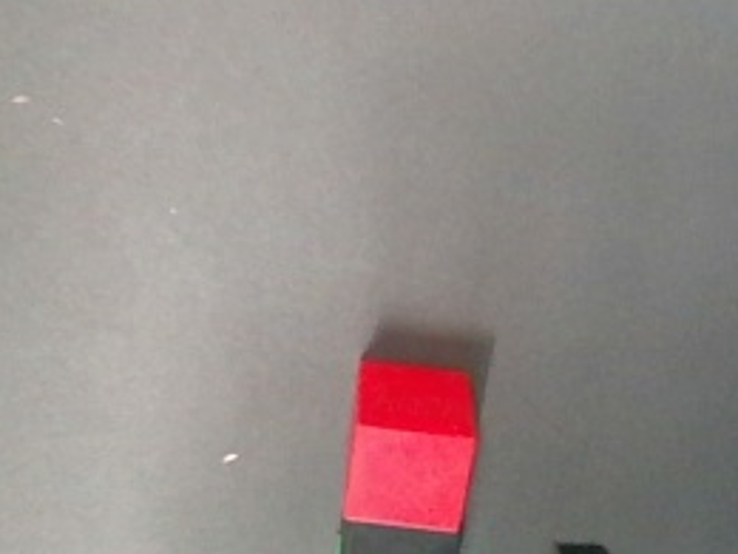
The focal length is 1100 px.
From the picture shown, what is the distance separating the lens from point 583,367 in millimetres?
348

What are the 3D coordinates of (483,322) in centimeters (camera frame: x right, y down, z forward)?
(3.4, 1.3, 34.1)

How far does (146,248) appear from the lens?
328 millimetres

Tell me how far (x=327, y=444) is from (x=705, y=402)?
11.9 cm

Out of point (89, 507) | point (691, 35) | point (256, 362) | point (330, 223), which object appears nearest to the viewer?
point (691, 35)

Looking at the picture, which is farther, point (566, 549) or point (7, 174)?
point (7, 174)

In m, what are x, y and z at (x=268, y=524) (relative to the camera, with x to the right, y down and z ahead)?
(-0.034, 0.083, 0.374)

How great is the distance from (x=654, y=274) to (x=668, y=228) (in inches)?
0.59

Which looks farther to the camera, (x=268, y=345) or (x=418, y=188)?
(x=268, y=345)

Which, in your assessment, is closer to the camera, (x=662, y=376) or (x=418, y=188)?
(x=418, y=188)

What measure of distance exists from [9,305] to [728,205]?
0.217 m

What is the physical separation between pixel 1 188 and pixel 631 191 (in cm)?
18.4

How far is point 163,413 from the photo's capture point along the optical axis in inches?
13.95

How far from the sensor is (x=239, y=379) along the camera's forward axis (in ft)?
1.144

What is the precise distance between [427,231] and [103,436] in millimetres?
127

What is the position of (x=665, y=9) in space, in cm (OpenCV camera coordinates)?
(7.9, -7.2, 29.8)

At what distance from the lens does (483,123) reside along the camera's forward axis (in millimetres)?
312

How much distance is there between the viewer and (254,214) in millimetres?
324

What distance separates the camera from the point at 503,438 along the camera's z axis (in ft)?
1.181

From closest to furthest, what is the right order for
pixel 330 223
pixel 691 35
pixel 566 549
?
pixel 566 549 → pixel 691 35 → pixel 330 223

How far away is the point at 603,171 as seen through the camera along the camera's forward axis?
1.048 ft

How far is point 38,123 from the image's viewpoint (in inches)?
12.17

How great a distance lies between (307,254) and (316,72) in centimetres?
5.6
